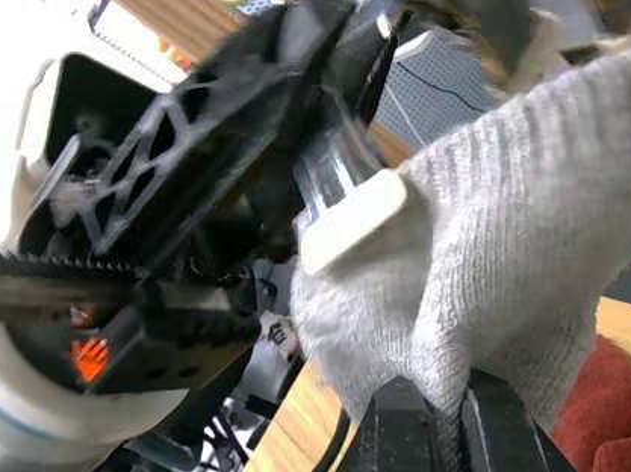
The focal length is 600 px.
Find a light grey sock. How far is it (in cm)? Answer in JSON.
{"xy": [537, 198], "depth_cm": 8.3}
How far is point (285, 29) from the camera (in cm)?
11.1
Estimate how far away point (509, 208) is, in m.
0.09
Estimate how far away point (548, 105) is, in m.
0.08
